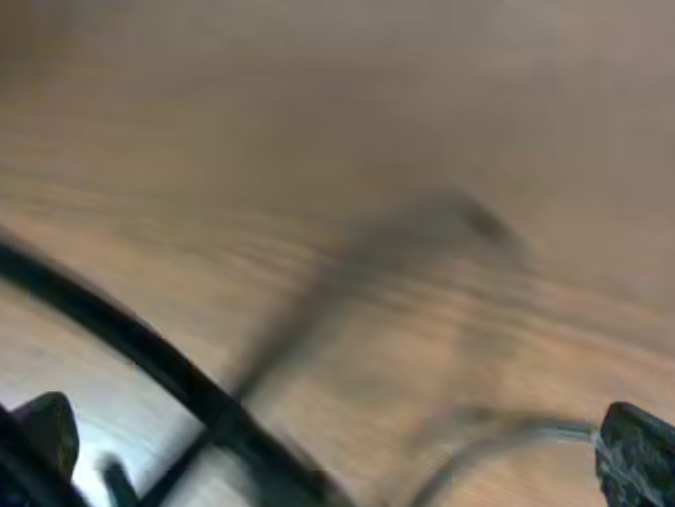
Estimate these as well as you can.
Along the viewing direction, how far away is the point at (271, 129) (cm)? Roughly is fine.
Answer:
~41 centimetres
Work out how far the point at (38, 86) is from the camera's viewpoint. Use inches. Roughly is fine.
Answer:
~22 inches
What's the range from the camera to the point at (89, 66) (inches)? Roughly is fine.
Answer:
~21 inches
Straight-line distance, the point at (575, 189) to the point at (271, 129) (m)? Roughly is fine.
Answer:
~0.22 metres
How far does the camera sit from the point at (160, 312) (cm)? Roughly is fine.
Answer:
~39 centimetres
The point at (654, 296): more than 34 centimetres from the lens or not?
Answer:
no
